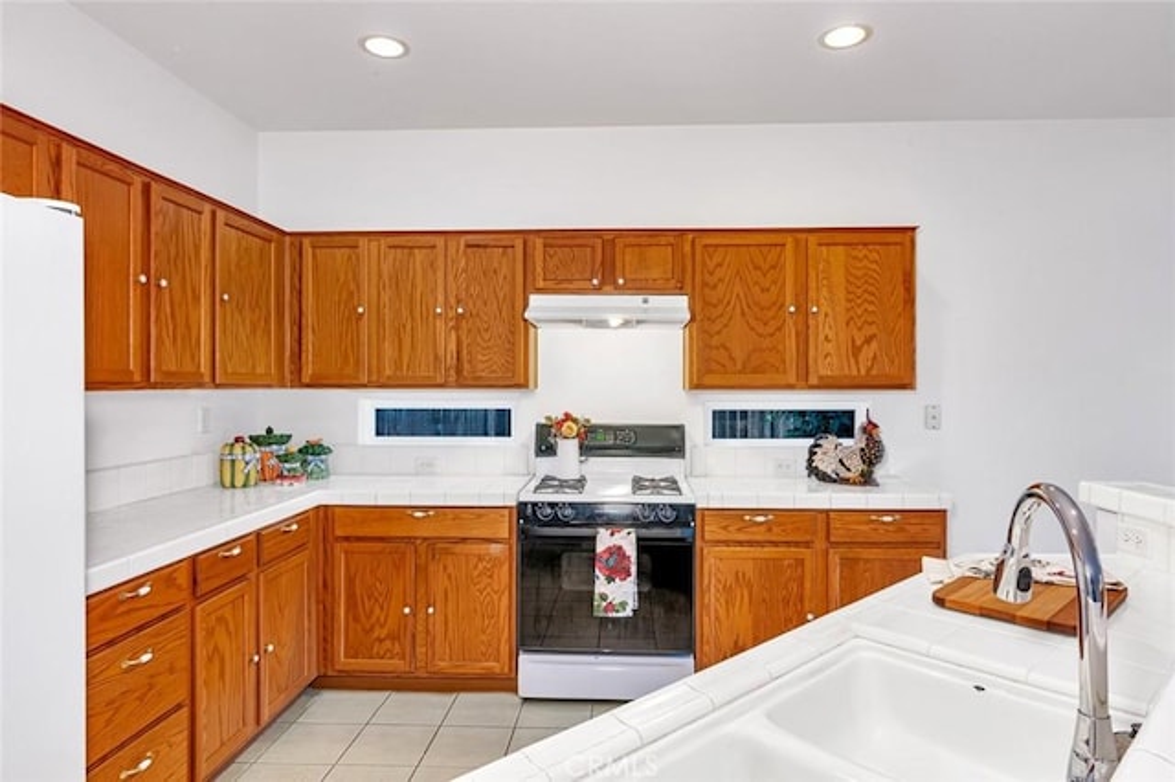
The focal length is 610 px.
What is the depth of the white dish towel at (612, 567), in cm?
260.5
